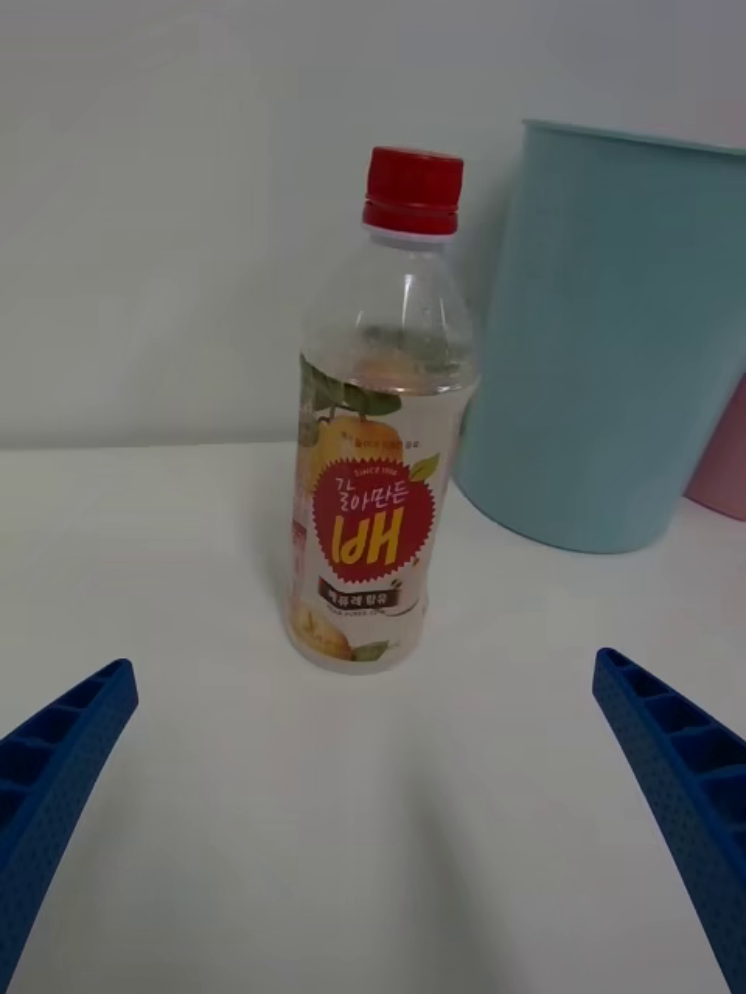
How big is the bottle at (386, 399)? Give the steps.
Physical span ≈ 20.6 cm
Endpoints: (372, 669), (399, 153)
Span in the image = √((399 − 372)² + (669 − 153)²) = 517 px
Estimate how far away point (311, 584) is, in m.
0.265
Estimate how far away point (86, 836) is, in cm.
20.4
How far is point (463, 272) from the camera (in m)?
0.425
